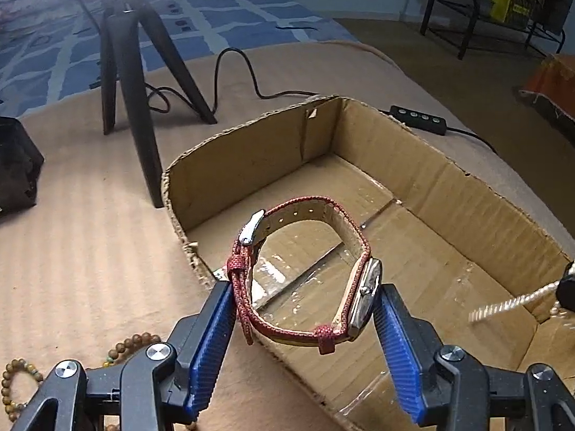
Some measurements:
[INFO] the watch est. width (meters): 0.051
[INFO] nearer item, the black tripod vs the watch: watch
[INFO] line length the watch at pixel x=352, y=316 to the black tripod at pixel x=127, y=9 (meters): 0.239
